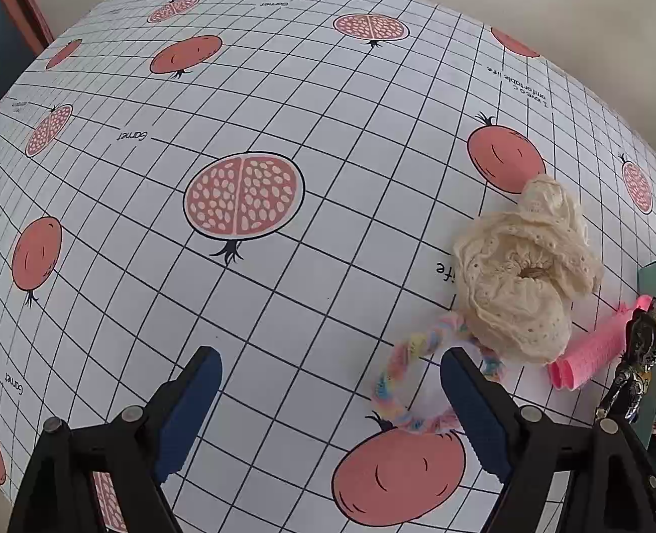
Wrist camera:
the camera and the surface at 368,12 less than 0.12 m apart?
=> nope
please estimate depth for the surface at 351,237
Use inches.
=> 6.6 in
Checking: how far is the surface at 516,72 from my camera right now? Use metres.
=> 0.224 m
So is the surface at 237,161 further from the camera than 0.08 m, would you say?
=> yep
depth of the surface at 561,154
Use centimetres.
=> 19.4 cm
